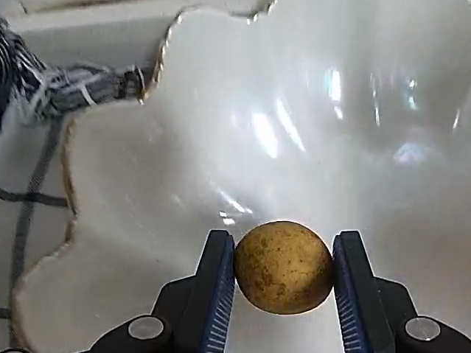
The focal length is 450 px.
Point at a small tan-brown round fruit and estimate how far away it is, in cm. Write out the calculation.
Position in the image: (281, 261)
Edges: (283, 221), (283, 314)
Size in pixels = 314 - 221 = 93 px
True size ~ 2.5 cm
Distance = focal length * true size / size in pixels = 450 * 2.5 / 93 = 12.1 cm
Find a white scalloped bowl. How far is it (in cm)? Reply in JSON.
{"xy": [400, 115], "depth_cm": 21.7}
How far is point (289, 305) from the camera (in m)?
0.112
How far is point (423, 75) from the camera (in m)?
0.218
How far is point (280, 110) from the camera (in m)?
0.199
